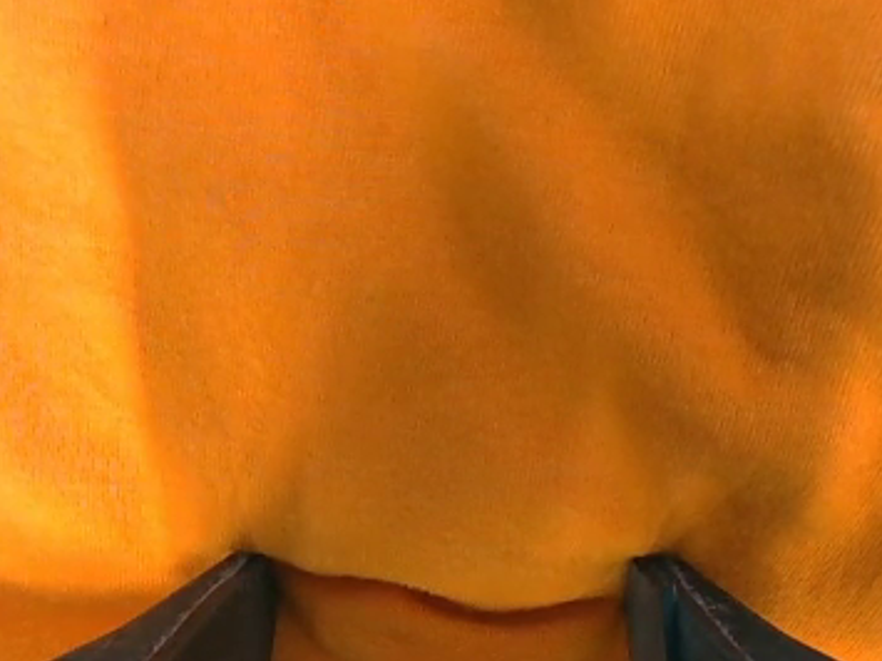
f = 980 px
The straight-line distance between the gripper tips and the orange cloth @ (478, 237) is 5.5 cm.
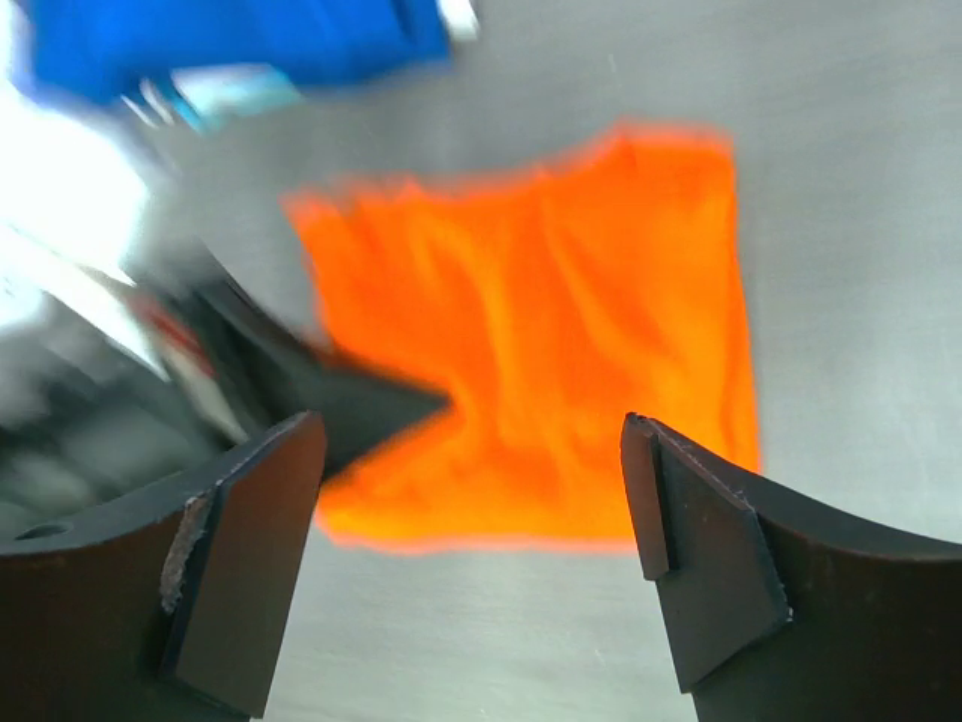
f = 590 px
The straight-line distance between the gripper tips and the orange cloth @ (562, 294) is 17.7 cm.
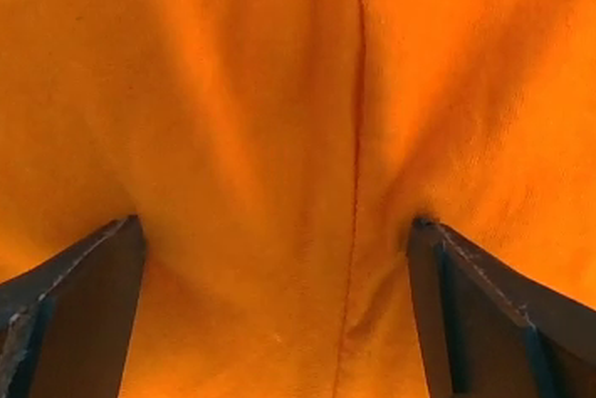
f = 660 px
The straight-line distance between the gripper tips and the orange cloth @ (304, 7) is 5.1 cm.
